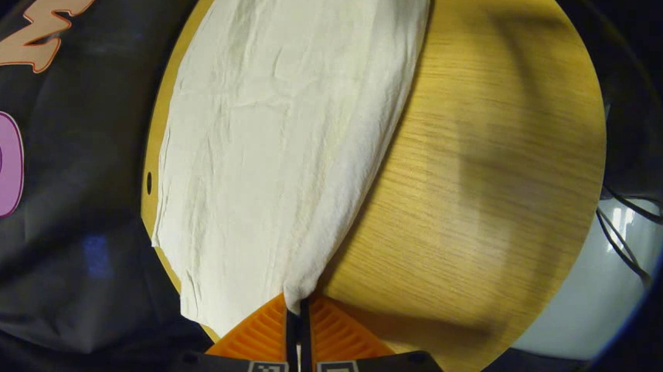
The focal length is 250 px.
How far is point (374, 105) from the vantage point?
0.105m

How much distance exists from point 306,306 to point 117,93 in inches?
25.32

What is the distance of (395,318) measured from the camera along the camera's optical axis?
10.4cm

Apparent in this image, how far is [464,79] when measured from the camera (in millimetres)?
85

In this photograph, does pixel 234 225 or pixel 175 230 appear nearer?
pixel 234 225

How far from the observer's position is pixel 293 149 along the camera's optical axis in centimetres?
14.3

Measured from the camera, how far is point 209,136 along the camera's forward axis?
0.695 ft

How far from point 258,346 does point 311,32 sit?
20.1cm

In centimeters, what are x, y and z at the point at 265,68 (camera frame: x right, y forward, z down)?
(-4.7, 16.3, -10.2)

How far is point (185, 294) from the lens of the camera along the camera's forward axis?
0.823 feet

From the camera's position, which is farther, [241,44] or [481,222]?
[241,44]

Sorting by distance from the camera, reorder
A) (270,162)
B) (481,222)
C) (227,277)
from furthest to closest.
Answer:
(227,277) > (270,162) > (481,222)

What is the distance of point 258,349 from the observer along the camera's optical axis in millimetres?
74

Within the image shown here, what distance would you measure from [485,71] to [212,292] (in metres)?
0.287

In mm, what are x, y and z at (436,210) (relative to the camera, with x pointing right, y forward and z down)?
(44, 96, 11)

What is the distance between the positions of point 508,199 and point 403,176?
0.155ft

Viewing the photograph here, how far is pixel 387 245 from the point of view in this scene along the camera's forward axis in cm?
11.0
